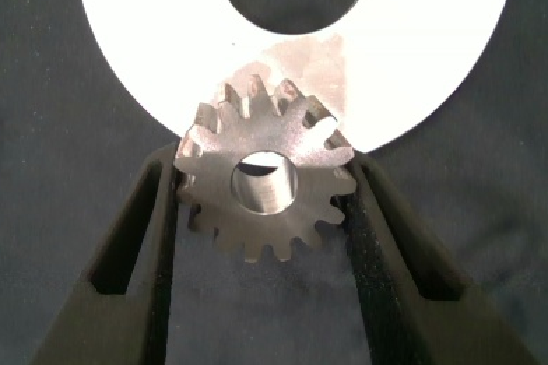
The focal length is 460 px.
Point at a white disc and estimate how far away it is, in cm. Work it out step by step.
Pixel: (382, 63)
Opposite edges: (97, 37), (488, 37)
Span in the image = 488 - 97 = 391 px
True span ≈ 12.9 cm
Distance from the camera = focal length × true span / span in the image = 460 × 12.9 / 391 = 15.2 cm
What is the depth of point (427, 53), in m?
0.150
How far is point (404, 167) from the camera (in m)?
0.163
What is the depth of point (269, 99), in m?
0.096
